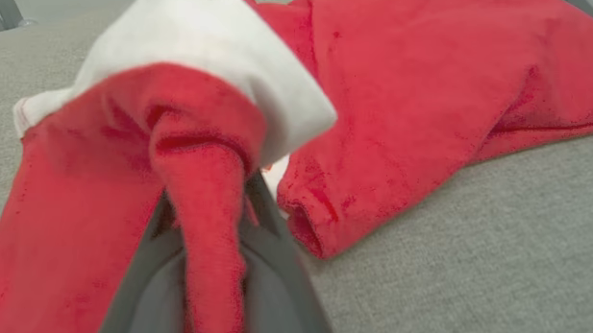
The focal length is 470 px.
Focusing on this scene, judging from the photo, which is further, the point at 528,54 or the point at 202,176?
the point at 528,54

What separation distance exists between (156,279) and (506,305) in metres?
0.162

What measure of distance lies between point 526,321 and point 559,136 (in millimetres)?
101

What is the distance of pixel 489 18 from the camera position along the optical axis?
10.87 inches

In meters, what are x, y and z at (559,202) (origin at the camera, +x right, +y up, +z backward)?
(0.111, -0.015, -0.229)

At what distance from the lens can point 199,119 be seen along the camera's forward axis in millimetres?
80

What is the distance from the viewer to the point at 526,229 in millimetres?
220

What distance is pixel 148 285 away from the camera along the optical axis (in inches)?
2.81

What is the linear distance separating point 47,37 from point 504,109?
1.070 ft

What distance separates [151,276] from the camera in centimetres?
7.3

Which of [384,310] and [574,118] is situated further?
[574,118]

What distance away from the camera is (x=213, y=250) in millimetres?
76

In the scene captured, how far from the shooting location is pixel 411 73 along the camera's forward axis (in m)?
0.245

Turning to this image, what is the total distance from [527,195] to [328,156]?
3.59 inches

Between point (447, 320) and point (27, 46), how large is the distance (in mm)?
342

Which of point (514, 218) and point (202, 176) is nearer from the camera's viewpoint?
point (202, 176)

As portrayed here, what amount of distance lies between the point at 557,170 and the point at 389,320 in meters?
0.113

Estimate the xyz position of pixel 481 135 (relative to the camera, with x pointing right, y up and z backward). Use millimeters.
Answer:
(80, 14, -228)

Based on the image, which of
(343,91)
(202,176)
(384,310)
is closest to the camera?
(202,176)

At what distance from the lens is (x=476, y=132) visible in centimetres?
22.7

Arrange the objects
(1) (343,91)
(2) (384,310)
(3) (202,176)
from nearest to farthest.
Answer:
(3) (202,176) < (2) (384,310) < (1) (343,91)

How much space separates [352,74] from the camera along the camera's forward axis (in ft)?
0.807

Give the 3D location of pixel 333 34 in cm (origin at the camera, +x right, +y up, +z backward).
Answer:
(2.1, 7.4, -26.9)
